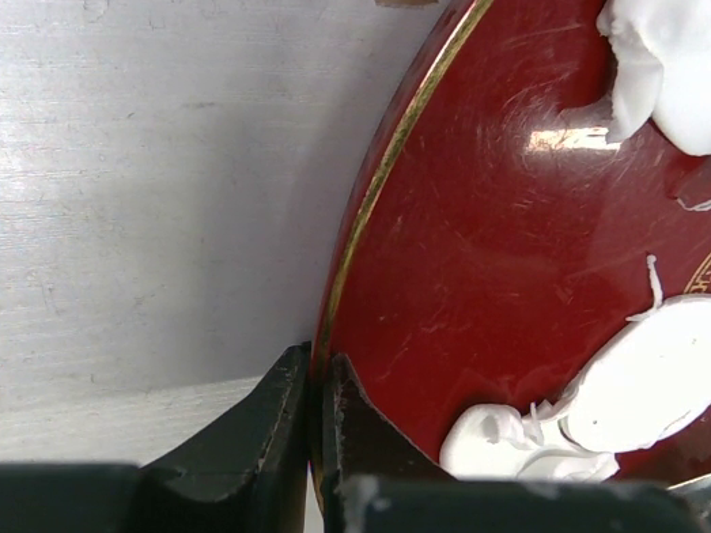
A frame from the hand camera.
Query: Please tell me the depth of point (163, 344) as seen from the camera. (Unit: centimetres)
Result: about 13.6 centimetres
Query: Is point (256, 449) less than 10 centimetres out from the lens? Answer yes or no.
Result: yes
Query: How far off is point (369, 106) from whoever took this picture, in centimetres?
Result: about 12.0 centimetres
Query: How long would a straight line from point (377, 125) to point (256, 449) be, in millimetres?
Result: about 71 millimetres
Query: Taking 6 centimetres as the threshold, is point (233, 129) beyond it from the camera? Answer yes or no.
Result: yes
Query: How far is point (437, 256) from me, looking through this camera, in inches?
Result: about 5.5 inches
